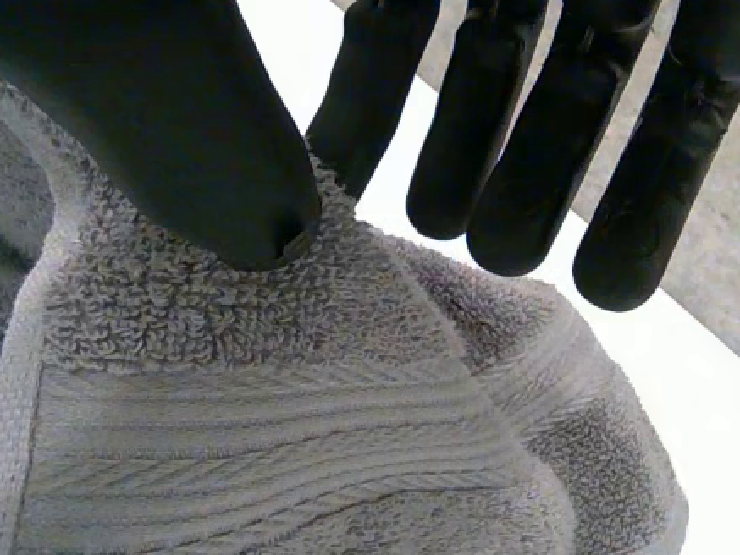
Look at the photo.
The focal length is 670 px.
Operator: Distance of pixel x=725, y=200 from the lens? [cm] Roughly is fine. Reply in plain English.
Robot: Roughly 56 cm.
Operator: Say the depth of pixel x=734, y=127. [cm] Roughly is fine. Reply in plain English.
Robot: Somewhere near 55 cm.
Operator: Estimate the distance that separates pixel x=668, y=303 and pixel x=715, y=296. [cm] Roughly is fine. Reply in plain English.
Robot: About 4 cm apart.
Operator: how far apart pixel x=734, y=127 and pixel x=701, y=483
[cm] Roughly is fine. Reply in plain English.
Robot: Around 32 cm, point to point.
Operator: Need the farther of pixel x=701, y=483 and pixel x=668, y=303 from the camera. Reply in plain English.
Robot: Pixel x=668, y=303 is deeper.
